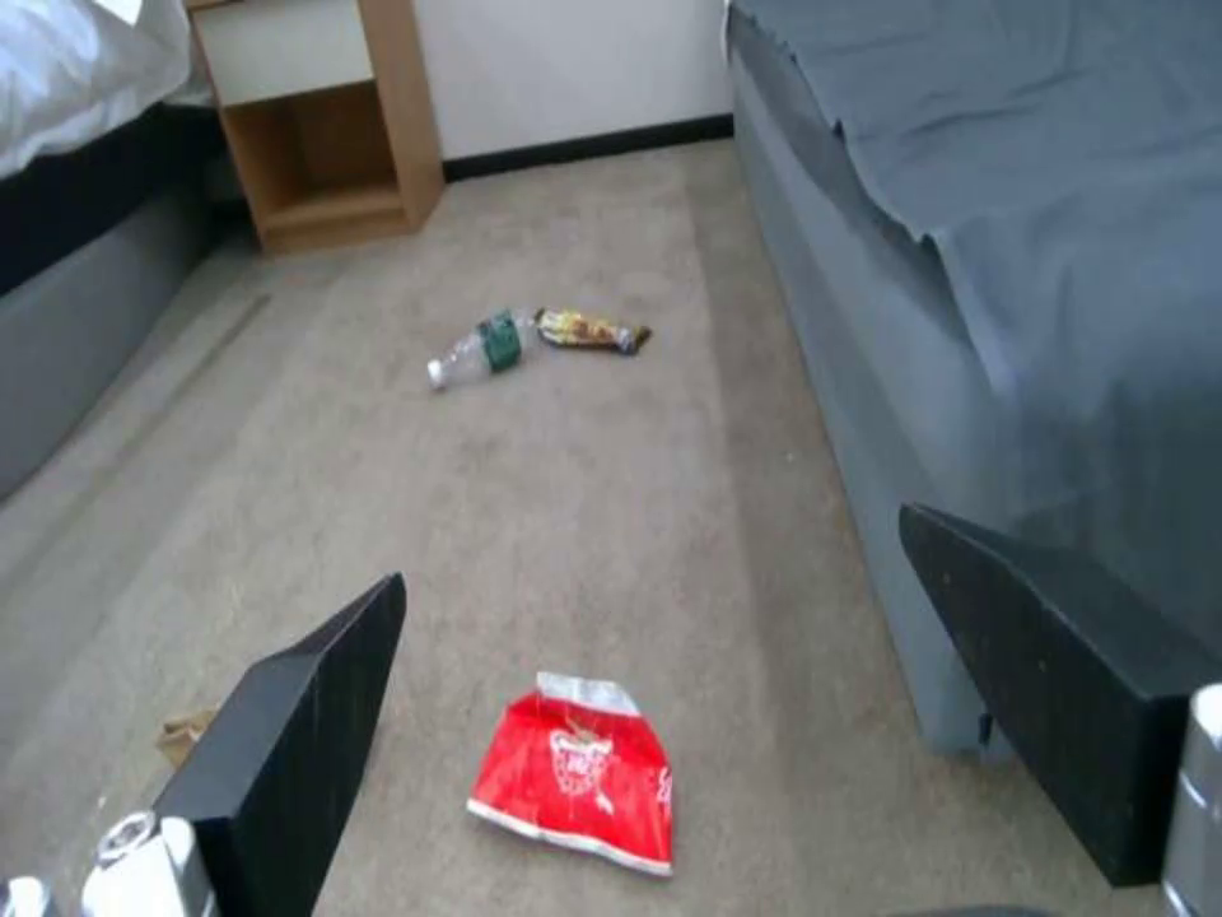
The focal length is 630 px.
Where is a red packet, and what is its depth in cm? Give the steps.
Position in the image: (572, 774)
Opposite edges: (493, 736), (672, 790)
Span in the image = sqrt((672 - 493)^2 + (790 - 736)^2) = 187 px
Actual span ≈ 15.0 cm
Depth = focal length * actual span / span in the image = 630 * 15.0 / 187 = 50.5 cm
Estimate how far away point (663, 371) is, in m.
0.94
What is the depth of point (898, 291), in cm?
43.2
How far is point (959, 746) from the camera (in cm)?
48.7
